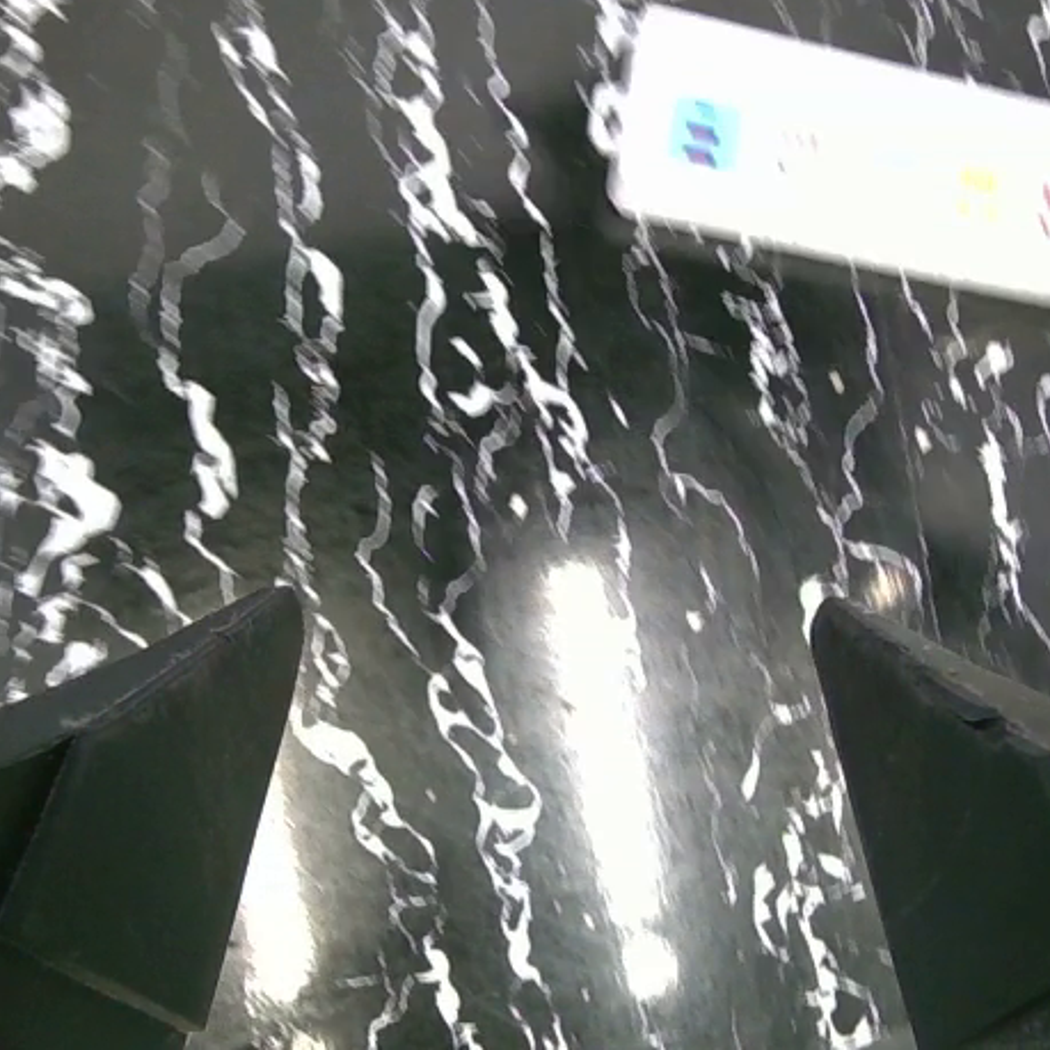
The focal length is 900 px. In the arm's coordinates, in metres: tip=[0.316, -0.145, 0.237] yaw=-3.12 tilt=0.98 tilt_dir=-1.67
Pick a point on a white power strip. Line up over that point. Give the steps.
White power strip: pixel (767, 140)
Where the gripper would land: (466, 608)
Gap right in the image ≈ 0.118 m
Gap up in the image ≈ 0.195 m
Image right, in the arm's axes = (cos(yaw), sin(yaw)) = (cos(-3.12), sin(-3.12)) = (-1.000, -0.022)
Image up, in the arm's axes = (-sin(yaw), cos(yaw)) = (0.022, -1.000)
Move = gap right × image right + gap up × image up = 0.118 × (-1.000, -0.022) + 0.195 × (0.022, -1.000) = (-0.114, -0.198) m
New position = tip + move = (0.316, -0.145) + (-0.114, -0.198) = (0.202, -0.343) m
Length of the move = √((-0.114)² + (-0.198)²) = 0.228 m
Lined up before moving (within 0.02 m)? 0.228 ≥ 0.02, so no
